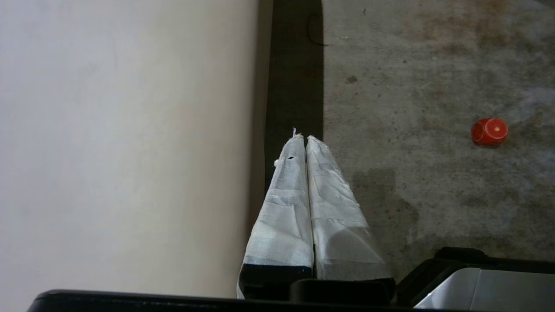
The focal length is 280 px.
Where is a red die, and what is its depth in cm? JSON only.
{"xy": [489, 131], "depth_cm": 60.5}
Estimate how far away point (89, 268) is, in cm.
20.1
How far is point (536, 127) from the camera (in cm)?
65.1
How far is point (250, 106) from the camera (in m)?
0.240
